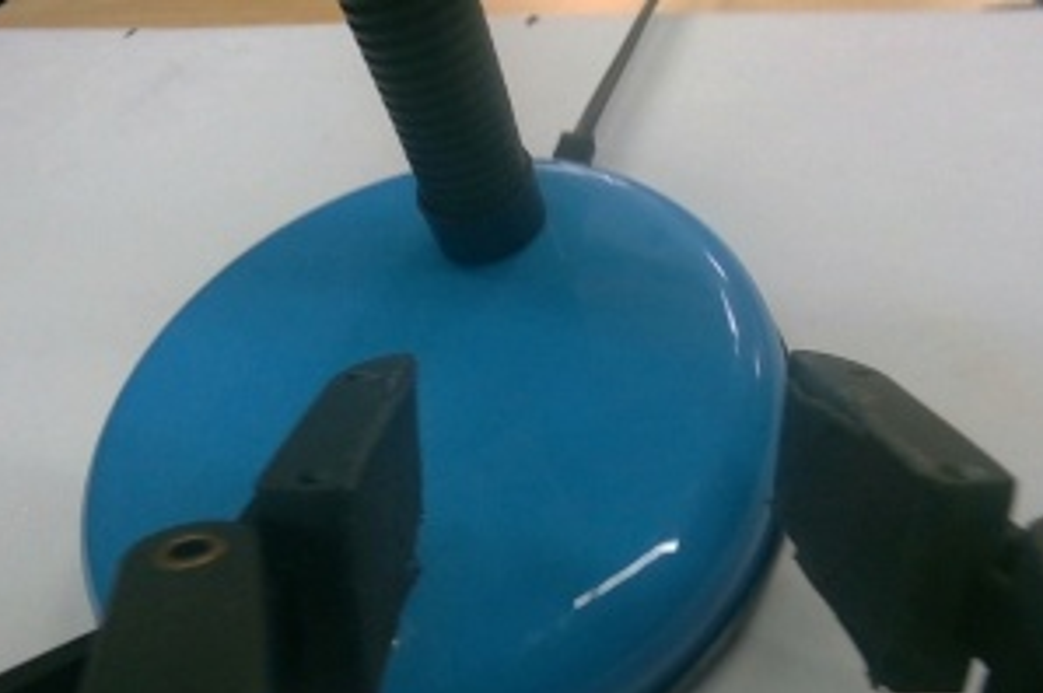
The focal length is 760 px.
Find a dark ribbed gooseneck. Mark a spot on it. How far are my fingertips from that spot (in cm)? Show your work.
Where the fingertips would meet: pixel (605, 463), depth: about 11.2 cm
Dark ribbed gooseneck: pixel (449, 113), depth: about 13.3 cm
Ahead = object depth - fingertip depth = 13.3 - 11.2 = 2.1 cm
Right of the fingertips: about -2.5 cm
Down from the fingertips: about -6.0 cm
Distance = sqrt(ahead^2 + right^2 + down^2) = sqrt(2.1^2 + (-2.5)^2 + (-6.0)^2) = 6.8 cm
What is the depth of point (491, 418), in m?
0.131
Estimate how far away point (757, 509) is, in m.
0.121
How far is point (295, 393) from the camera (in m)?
0.144
